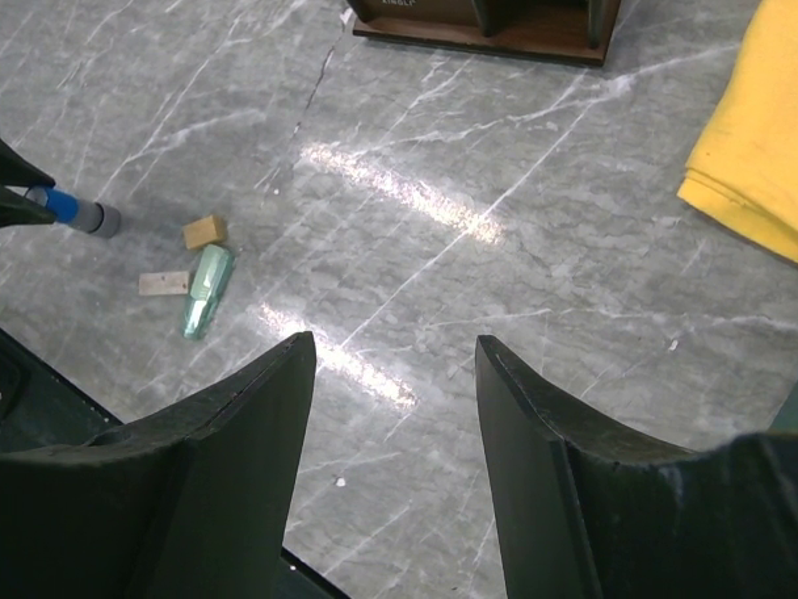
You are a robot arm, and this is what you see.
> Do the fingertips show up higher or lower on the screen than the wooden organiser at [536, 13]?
Lower.
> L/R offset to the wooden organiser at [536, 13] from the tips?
Right 9.3 cm.
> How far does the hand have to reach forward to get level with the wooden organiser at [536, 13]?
Approximately 30.3 cm.
